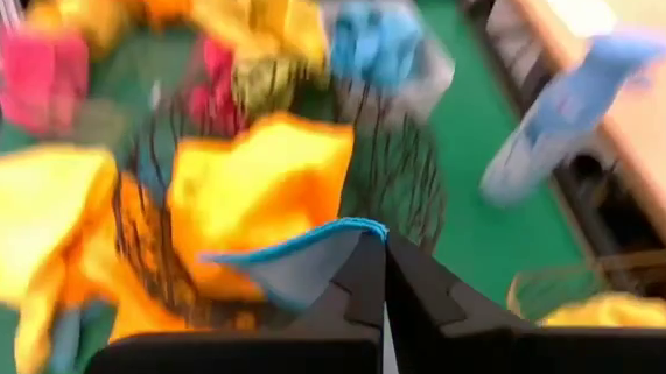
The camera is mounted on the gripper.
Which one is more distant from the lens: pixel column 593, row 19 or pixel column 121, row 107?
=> pixel column 593, row 19
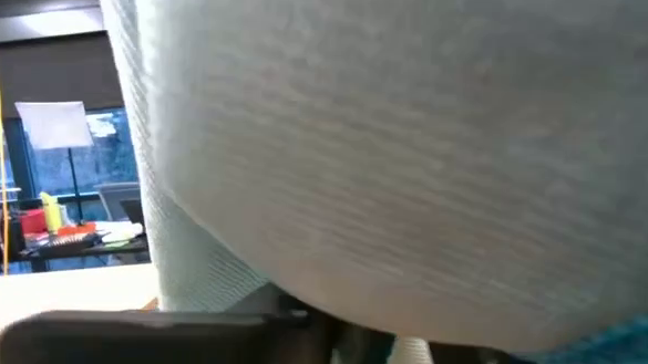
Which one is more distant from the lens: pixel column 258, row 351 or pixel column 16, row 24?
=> pixel column 16, row 24
